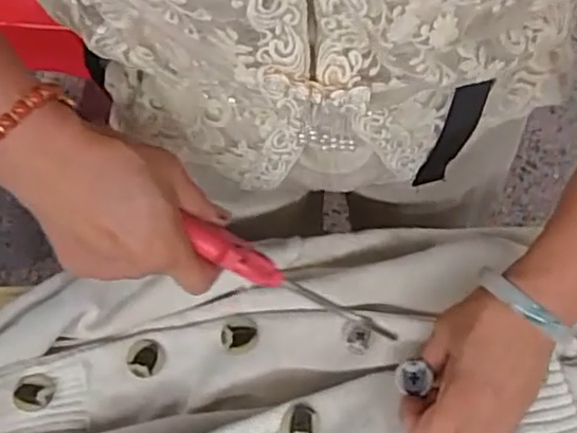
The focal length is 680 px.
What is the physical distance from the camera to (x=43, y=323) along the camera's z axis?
0.500 metres

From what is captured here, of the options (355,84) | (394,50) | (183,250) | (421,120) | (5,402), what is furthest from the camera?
(5,402)

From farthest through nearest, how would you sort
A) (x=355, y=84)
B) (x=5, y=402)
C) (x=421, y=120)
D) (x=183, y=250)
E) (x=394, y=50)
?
(x=5, y=402), (x=421, y=120), (x=183, y=250), (x=355, y=84), (x=394, y=50)

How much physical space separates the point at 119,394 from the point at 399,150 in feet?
0.861

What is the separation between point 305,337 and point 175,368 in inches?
3.87

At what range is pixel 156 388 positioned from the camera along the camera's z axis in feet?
1.650

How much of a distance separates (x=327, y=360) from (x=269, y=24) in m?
0.276

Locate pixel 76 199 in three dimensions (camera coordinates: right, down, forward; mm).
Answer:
(-109, -9, 361)

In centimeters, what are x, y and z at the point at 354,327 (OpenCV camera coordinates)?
(4.8, 8.1, 49.5)

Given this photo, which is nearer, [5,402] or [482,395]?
[482,395]

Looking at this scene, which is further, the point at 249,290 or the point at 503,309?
the point at 249,290

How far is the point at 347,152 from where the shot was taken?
445 mm

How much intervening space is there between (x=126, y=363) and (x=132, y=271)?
13.6 cm

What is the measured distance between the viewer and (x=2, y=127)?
1.144 ft

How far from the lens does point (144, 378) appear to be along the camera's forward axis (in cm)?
50.3

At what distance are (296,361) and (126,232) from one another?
180 mm

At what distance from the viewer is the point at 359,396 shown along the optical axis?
464mm

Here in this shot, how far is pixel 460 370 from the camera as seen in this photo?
41.8 centimetres

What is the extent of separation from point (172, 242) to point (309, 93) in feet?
0.392

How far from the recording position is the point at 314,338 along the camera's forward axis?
49.8 cm

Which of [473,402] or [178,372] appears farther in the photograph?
[178,372]

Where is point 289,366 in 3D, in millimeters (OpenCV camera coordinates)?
(1, 108, 494)

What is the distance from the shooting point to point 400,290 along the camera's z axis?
0.514 metres
